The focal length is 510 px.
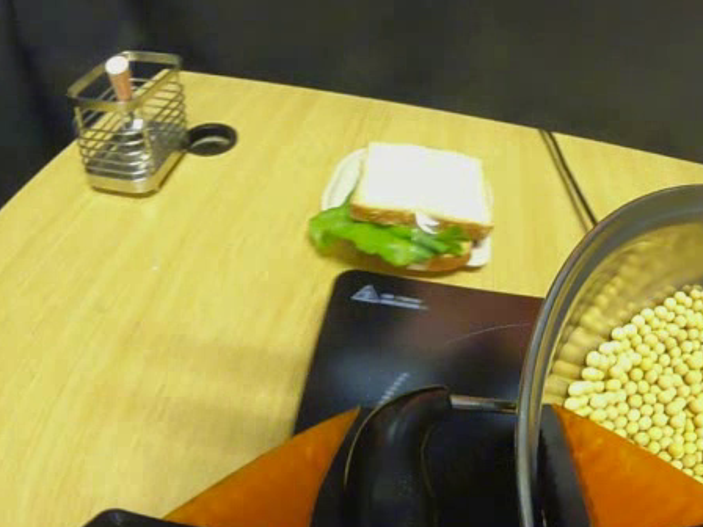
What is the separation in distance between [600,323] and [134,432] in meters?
0.259

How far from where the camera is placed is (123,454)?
251mm

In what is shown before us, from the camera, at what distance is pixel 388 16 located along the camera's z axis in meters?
0.512

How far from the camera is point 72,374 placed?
281 millimetres

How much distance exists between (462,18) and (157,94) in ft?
1.129

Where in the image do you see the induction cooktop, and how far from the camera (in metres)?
(415, 333), 0.281 metres

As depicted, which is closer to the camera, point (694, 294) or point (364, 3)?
point (694, 294)

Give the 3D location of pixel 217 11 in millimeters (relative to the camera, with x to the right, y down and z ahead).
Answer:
(-189, -353, 555)

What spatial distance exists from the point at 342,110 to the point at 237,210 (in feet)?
0.715

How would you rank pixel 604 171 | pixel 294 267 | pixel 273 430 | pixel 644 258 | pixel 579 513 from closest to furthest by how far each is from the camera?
pixel 579 513 → pixel 644 258 → pixel 273 430 → pixel 294 267 → pixel 604 171

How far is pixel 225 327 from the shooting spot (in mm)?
325

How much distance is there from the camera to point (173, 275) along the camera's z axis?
0.352 m

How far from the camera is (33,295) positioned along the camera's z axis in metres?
0.316

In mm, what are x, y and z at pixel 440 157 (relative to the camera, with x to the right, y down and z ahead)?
(79, -107, 435)

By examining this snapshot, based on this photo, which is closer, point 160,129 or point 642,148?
point 160,129

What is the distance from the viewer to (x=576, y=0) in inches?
17.05

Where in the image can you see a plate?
(344, 182)

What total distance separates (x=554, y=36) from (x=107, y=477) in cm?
61.5

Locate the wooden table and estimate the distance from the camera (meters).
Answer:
(101, 374), 0.285 meters

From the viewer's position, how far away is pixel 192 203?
0.408m
